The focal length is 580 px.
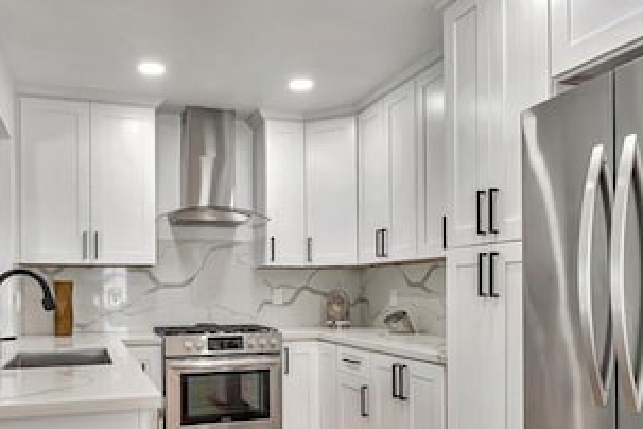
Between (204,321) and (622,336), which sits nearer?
(622,336)

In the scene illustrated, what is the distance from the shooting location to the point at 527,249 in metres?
1.87

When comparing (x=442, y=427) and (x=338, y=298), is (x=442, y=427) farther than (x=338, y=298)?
No

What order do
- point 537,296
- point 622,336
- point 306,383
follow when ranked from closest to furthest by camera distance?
point 622,336
point 537,296
point 306,383

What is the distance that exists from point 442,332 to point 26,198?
2.75 m

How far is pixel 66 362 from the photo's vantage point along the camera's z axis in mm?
2661

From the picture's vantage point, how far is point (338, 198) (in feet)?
14.1

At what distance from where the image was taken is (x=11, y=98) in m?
3.52

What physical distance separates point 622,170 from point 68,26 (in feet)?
8.32

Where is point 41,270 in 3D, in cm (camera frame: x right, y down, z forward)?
(-199, 41, 399)

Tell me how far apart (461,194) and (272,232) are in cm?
198

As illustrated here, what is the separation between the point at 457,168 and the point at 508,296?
605mm

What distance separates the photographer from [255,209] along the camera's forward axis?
435cm

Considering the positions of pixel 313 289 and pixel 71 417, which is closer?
pixel 71 417

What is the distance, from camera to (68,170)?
3.75 meters

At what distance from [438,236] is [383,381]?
86 centimetres

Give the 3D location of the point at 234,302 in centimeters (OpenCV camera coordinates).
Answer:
(-68, 69, 440)

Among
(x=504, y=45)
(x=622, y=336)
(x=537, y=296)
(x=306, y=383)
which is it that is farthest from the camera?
(x=306, y=383)

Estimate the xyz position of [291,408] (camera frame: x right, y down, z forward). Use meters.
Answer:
(-0.21, 1.33, 3.83)

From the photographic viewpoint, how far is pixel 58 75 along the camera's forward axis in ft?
11.6

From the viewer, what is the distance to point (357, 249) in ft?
13.6

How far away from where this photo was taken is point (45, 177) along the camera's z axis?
12.1ft

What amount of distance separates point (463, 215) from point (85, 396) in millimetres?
1602
